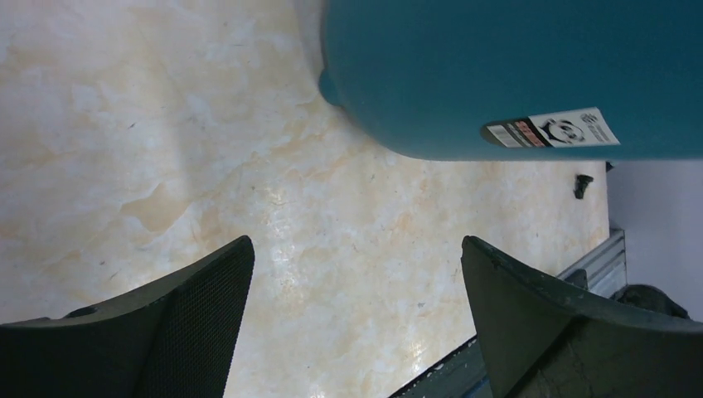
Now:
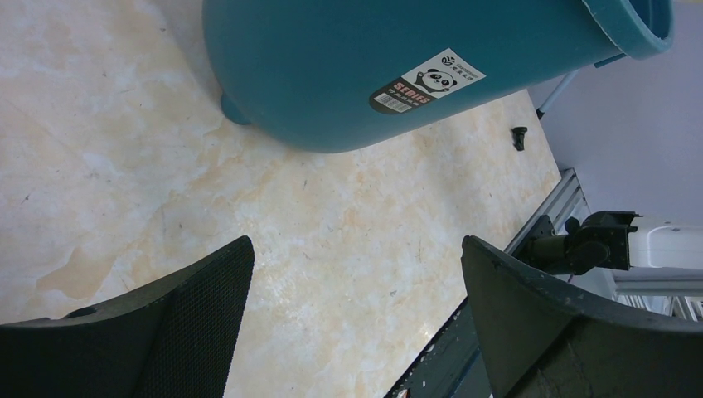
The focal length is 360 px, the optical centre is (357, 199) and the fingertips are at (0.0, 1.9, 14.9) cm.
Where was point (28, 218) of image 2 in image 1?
[129, 144]
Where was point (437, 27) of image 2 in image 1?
[593, 85]
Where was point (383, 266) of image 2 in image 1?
[419, 277]
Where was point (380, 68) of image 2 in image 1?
[509, 102]
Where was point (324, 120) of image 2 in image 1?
[423, 129]
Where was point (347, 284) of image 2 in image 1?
[382, 285]
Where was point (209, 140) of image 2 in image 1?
[299, 112]
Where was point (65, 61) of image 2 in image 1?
[196, 3]
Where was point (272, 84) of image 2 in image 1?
[385, 80]
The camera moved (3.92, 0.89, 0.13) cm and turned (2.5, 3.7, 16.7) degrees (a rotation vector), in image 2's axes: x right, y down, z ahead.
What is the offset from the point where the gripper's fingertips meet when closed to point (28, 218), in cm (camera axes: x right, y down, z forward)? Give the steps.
Match in image 1: (129, 144)
Lens distortion: small
Without the rotation = (129, 144) rotated by (-2.5, -3.7, -16.7) degrees = (91, 232)
Parallax in x = 91 - 28 = 63 px
Pixels from centre = 91 - 357 = -266 px
Depth = (focal length * move right - pixels from centre * move ahead) / parallax = (360 * 3.92 - (-266) * 0.13) / 63 = (1411.2 - (-34.58)) / 63 = 1445.78 / 63 = 22.9 cm
Right of the camera: about -21.3 cm
Down from the camera: about 1.3 cm
From the fingertips = (right, down, depth) - fingertips = (-21.3, 1.3, 22.9) - (0.0, 1.9, 14.9) = (-21.3, -0.6, 8.0) cm
Would closing now pinch that exact spot? no
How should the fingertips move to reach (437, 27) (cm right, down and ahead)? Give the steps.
Match in image 1: (593, 85)
Lens distortion: small
Without the rotation = (593, 85) rotated by (-2.5, -3.7, -16.7) degrees = (520, 49)
Parallax in x = 520 - 437 = 83 px
Pixels from centre = 520 - 357 = 163 px
Depth = (focal length * move right - pixels from centre * move ahead) / parallax = (360 * 3.92 - 163 * 0.13) / 83 = (1411.2 - 21.19) / 83 = 1390.01 / 83 = 16.7 cm
Right of the camera = (x - centre x) * depth / focal length = (437 - 357) * 16.7 / 360 = 3.7 cm
Down from the camera = (y - centre y) * depth / focal length = (27 - 199) * 16.7 / 360 = -8.0 cm
From the fingertips = (right, down, depth) - fingertips = (3.7, -8.0, 16.7) - (0.0, 1.9, 14.9) = (3.7, -9.9, 1.8) cm
Would closing now pinch that exact spot? no
